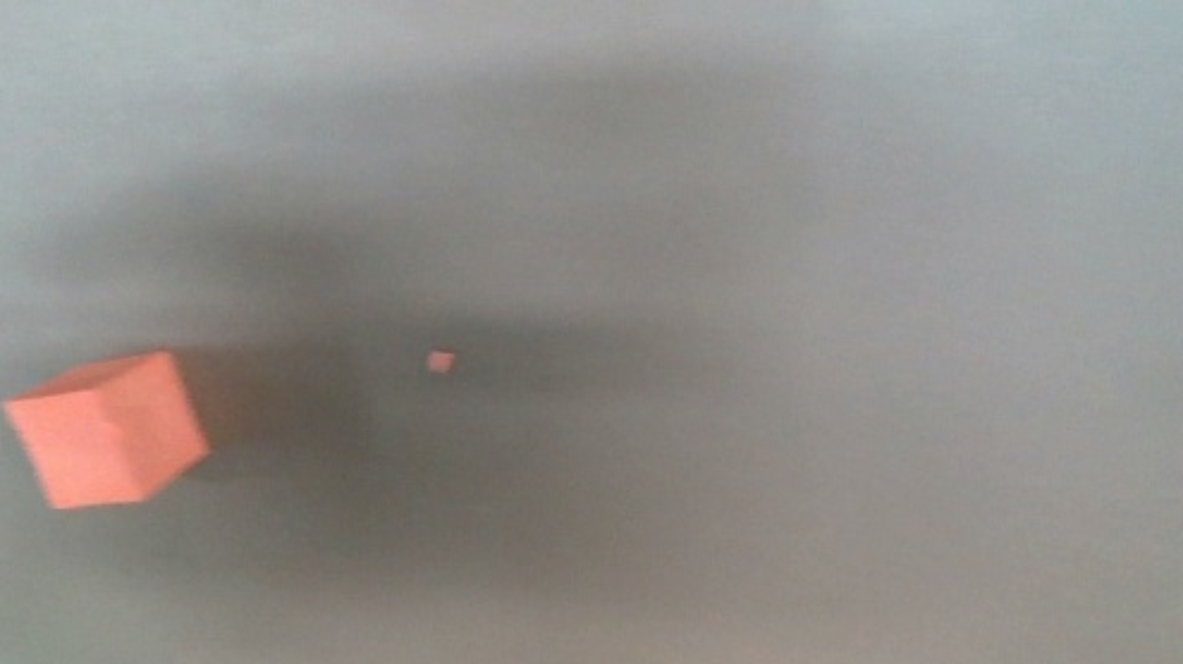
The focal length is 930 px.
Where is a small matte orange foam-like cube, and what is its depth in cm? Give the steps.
Position in the image: (106, 431)
Edge pixels: (34, 464), (189, 402)
Size in the image = sqrt((189 - 34)**2 + (464 - 402)**2) = 167 px
Real size ~ 8.3 cm
Depth = focal length * real size / size in the image = 930 * 8.3 / 167 = 46.2 cm
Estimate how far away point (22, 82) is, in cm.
46.7
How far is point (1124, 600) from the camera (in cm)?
43.1
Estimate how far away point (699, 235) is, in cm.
41.3
